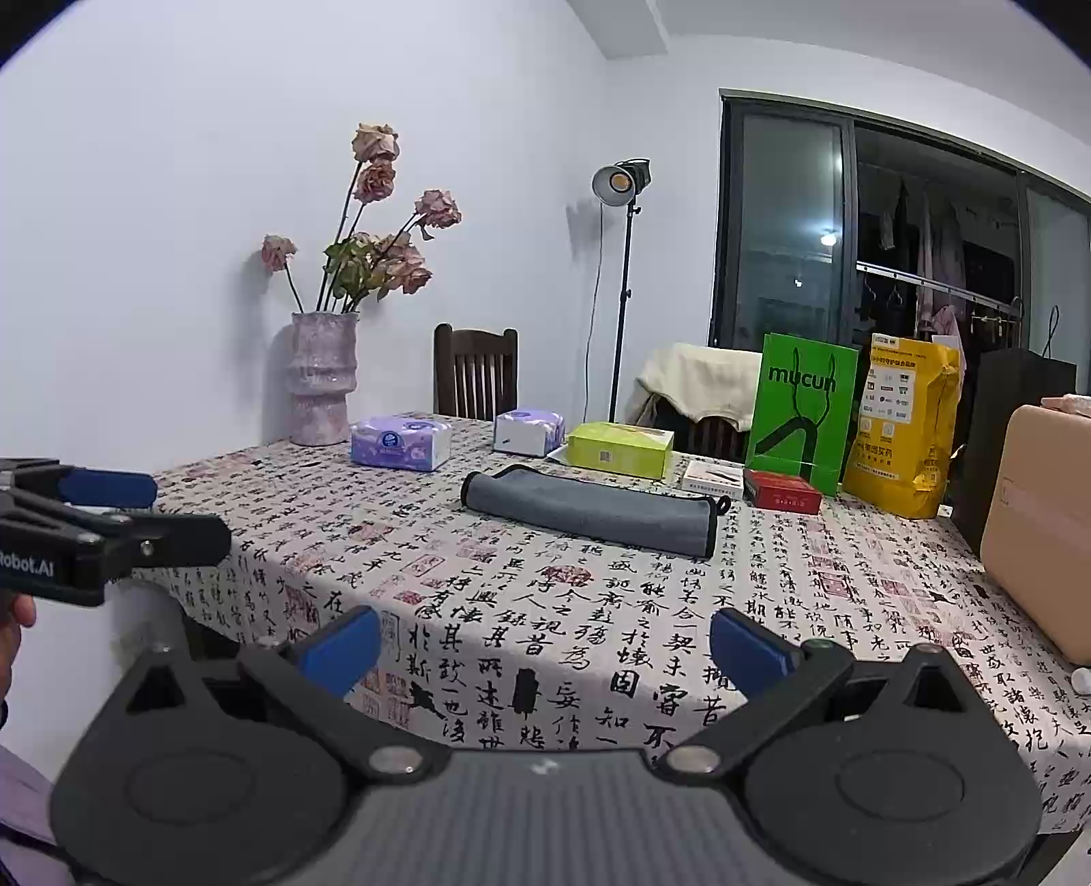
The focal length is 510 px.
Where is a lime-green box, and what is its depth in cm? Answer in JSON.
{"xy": [631, 450], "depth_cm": 81.0}
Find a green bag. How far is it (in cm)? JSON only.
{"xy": [809, 379], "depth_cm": 78.7}
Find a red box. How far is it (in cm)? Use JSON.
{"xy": [770, 490], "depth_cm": 70.2}
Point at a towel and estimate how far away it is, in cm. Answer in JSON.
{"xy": [702, 382], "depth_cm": 166.3}
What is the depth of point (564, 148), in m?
1.75
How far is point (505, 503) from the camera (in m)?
0.57
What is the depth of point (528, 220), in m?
1.62
